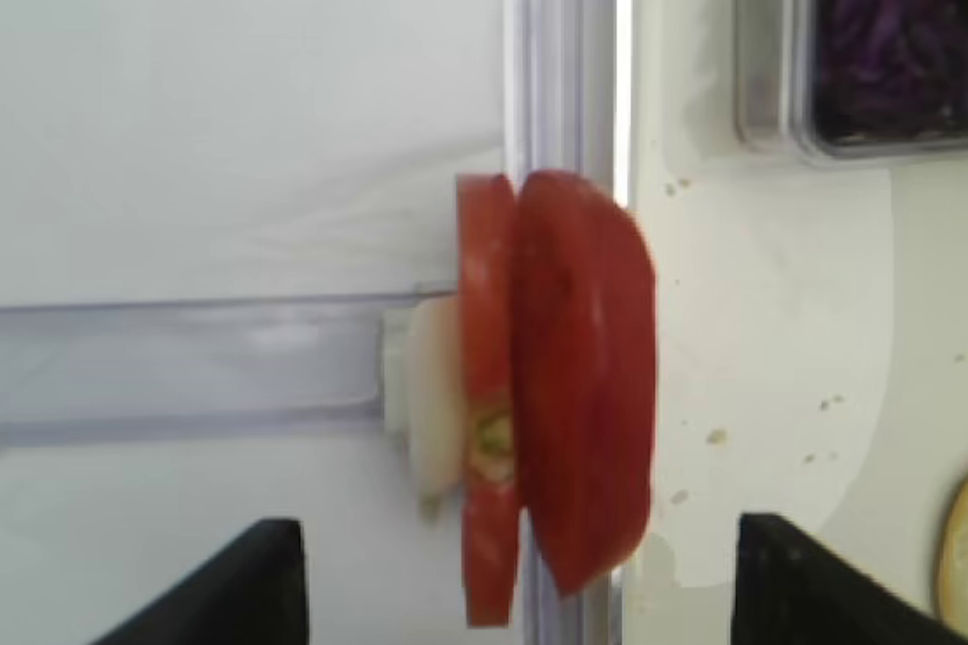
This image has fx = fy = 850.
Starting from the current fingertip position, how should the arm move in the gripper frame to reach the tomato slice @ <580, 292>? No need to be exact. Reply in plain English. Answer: Roughly 1 centimeter to the right, 3 centimeters up and 5 centimeters forward.
